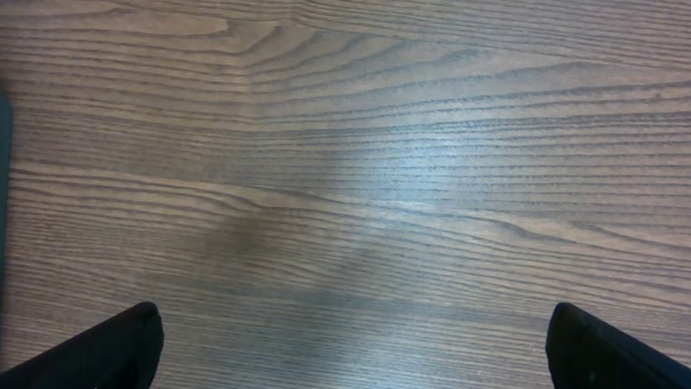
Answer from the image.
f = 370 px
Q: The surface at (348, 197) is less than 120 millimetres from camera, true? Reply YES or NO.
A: NO.
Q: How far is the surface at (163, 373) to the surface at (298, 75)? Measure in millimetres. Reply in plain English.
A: About 244 millimetres.
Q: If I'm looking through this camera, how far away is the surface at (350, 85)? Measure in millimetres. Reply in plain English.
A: Close to 272 millimetres.
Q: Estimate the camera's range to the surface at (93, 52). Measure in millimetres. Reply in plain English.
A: About 276 millimetres from the camera.
